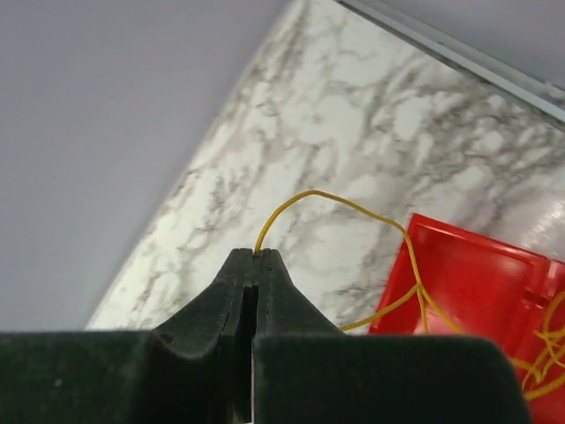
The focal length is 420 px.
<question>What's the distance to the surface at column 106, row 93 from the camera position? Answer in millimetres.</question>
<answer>about 569 mm</answer>
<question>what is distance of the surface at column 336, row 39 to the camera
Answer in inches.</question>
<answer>about 23.0 in</answer>
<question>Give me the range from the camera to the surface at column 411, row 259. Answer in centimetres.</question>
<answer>about 41.7 cm</answer>
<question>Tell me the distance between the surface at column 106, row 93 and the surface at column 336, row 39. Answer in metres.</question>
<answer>about 0.327 m</answer>
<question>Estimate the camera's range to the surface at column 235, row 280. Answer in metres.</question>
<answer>about 0.108 m</answer>
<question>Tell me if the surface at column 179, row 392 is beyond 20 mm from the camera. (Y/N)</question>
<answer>Y</answer>
